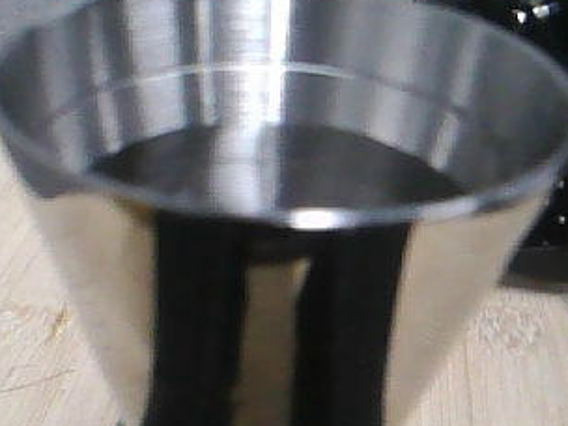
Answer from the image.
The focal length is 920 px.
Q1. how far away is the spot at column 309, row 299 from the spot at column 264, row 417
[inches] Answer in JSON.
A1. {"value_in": 0.6}

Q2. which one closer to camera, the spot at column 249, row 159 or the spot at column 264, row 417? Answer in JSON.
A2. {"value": "spot at column 264, row 417"}

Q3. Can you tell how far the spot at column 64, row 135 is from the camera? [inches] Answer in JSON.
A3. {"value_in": 3.2}

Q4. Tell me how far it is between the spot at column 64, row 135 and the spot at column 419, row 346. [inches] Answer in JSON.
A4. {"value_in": 1.4}

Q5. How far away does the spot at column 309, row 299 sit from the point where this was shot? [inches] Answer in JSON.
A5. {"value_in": 2.4}

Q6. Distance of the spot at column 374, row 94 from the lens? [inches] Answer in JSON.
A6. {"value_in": 3.7}

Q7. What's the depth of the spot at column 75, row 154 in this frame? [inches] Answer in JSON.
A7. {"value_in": 3.3}

